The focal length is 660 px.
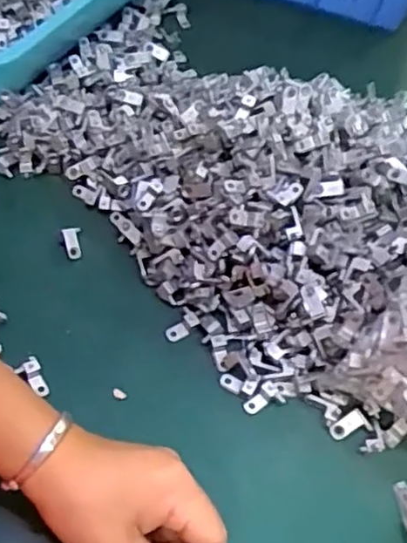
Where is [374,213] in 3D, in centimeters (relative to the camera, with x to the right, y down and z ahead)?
(11.4, -3.9, 46.5)

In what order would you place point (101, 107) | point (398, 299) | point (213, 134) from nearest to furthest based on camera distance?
point (398, 299)
point (213, 134)
point (101, 107)

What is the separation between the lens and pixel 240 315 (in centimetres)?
44.9

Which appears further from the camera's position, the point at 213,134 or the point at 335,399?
the point at 213,134

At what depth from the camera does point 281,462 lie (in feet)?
1.38

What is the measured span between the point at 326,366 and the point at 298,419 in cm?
4.0

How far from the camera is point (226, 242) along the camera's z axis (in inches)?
18.01

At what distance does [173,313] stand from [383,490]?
0.17 meters

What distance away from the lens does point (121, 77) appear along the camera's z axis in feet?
1.87

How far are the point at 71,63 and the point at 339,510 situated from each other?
41.4cm

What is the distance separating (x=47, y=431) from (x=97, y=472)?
0.109ft

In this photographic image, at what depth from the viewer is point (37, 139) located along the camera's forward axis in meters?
0.52

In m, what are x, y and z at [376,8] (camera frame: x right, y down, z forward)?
(0.161, -0.246, 0.649)

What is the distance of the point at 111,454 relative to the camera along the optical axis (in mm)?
342

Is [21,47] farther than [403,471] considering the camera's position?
Yes

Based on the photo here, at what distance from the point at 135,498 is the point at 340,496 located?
14.4cm

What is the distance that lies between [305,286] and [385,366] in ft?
0.23

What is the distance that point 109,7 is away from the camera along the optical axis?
0.60 metres

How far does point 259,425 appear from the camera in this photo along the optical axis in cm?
42.9

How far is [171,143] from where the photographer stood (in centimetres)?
51.6

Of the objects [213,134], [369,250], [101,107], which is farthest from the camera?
[101,107]

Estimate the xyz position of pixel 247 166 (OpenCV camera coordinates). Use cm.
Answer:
(3.0, -7.3, 47.1)

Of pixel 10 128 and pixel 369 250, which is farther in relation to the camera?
pixel 10 128
